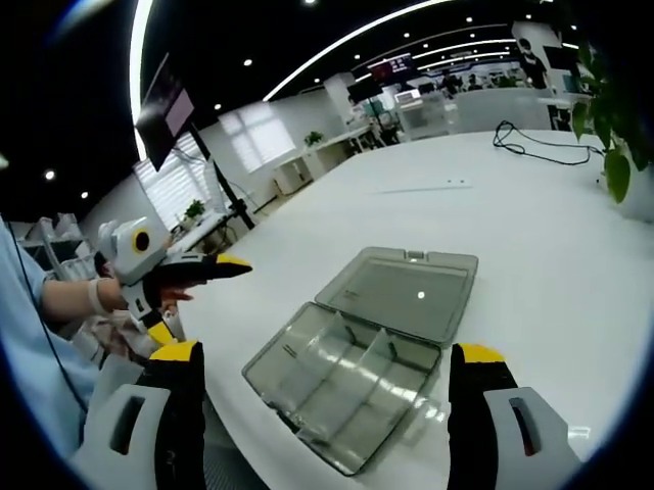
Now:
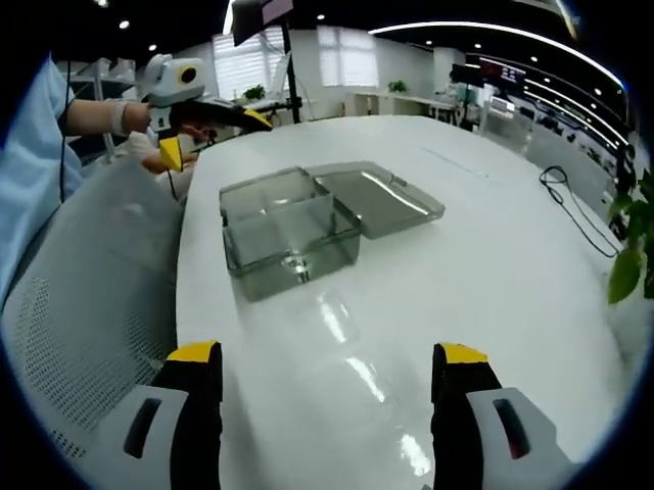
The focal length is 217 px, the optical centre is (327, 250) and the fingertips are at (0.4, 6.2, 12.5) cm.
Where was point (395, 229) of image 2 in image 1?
[460, 313]
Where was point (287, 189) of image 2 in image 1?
[310, 330]
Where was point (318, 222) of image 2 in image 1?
[382, 356]
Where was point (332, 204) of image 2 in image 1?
[387, 335]
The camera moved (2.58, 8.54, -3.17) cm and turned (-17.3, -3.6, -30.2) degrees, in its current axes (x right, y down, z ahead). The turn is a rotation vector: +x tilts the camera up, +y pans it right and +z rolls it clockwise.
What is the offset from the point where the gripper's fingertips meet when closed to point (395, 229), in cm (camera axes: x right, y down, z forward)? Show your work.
Match in image 1: (460, 313)
Lens distortion: too large to triangulate
Depth by eye ≈ 19.6 cm
Right of the camera ≈ 6.4 cm
Down from the camera ≈ -2.0 cm
From the fingertips = (right, down, depth) - fingertips = (6.4, -2.0, 19.6) - (0.4, 6.2, 12.5) = (6.0, -8.2, 7.1) cm
Between the fingers? no
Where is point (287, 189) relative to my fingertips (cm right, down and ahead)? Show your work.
Match in image 1: (310, 330)
Lens distortion: too large to triangulate
Depth by eye ≈ 29.2 cm
Right of the camera ≈ -5.6 cm
Down from the camera ≈ -8.5 cm
From the fingertips = (right, down, depth) - fingertips = (-5.6, -8.5, 29.2) - (0.4, 6.2, 12.5) = (-6.0, -14.7, 16.7) cm
Between the fingers? no
